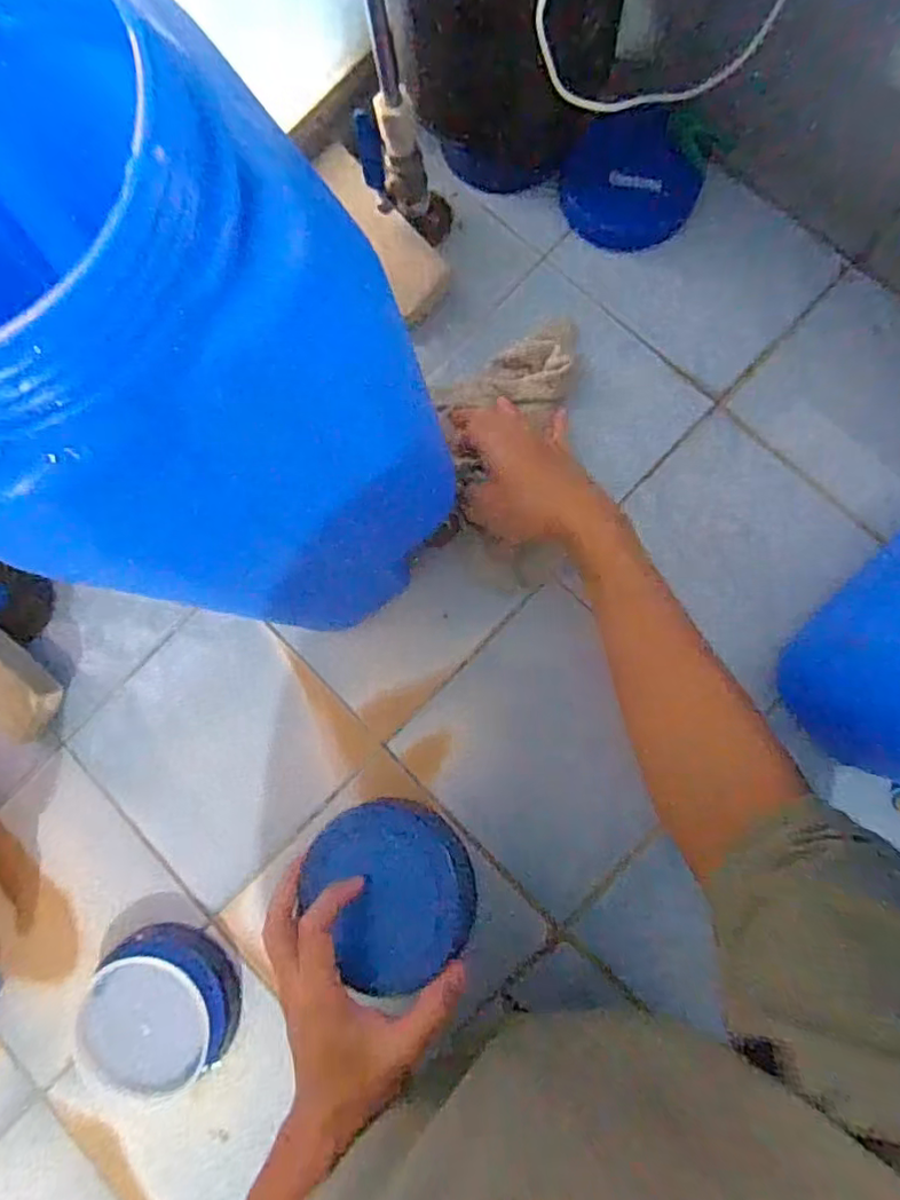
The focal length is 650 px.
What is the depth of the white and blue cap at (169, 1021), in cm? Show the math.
Edge pixels: (159, 922), (159, 1097)
Actual span ≈ 14.1 cm
Apparent span = 1097 - 922 = 175 px
Depth = focal length · actual span / apparent span = 650 · 14.1 / 175 = 52.4 cm
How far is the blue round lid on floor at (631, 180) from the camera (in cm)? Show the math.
Edge pixels: (559, 180), (704, 180)
Actual span ≈ 12.3 cm
Apparent span = 704 - 559 = 145 px
Depth = focal length · actual span / apparent span = 650 · 12.3 / 145 = 55.1 cm
